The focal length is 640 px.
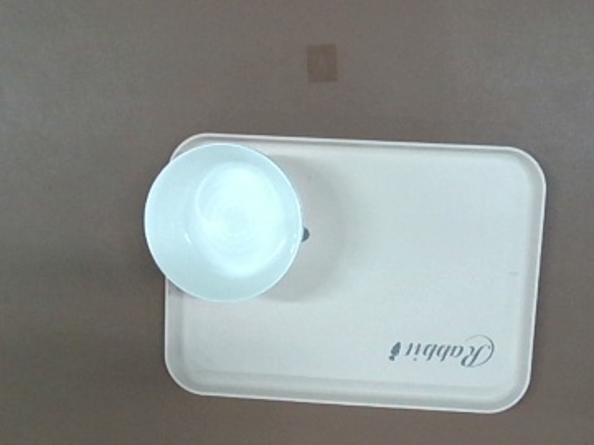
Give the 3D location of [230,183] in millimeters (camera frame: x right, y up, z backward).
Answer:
(-53, 31, -514)

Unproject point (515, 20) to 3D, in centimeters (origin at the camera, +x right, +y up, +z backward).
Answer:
(17.3, 16.0, -50.0)

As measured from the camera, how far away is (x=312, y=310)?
534 mm

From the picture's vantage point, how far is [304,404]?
1.778ft

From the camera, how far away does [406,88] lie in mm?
513

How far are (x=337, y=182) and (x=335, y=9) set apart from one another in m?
0.138

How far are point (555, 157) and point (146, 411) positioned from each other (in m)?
0.405

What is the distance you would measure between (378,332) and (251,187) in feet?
0.523

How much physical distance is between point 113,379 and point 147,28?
298 mm

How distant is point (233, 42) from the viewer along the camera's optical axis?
52.5 cm

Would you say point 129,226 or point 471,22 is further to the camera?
point 129,226

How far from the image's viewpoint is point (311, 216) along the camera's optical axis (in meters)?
0.528

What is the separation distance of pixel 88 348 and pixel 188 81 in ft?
0.800

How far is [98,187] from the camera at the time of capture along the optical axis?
54.6cm

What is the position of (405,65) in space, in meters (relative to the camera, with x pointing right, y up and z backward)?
(0.087, 0.126, -0.512)

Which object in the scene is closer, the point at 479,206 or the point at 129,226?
the point at 479,206

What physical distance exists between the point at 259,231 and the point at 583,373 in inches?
11.51

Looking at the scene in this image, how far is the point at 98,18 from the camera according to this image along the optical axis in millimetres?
536

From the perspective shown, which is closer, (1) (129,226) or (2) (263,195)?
(2) (263,195)

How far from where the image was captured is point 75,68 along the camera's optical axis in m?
0.541

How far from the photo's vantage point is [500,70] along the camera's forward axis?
0.504 meters
